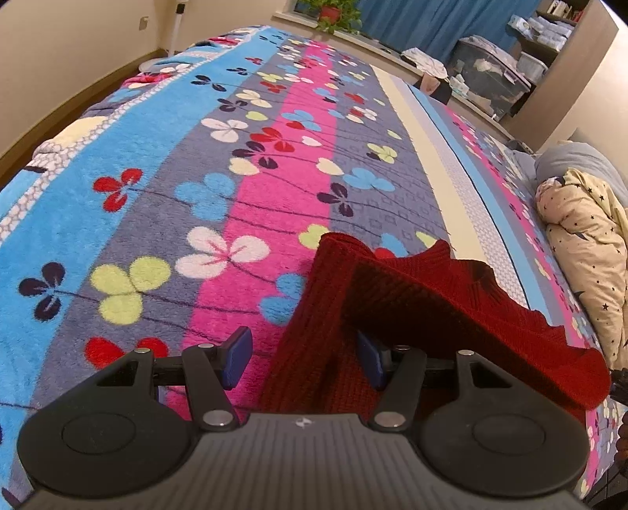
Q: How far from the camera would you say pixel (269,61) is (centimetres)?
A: 66.6 centimetres
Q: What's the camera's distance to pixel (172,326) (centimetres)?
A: 19.8 centimetres
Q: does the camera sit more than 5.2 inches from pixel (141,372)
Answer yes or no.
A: no
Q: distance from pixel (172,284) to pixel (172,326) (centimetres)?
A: 3.7 centimetres
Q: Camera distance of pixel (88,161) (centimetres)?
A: 25.0 centimetres
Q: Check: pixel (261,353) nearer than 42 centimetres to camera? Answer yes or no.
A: yes
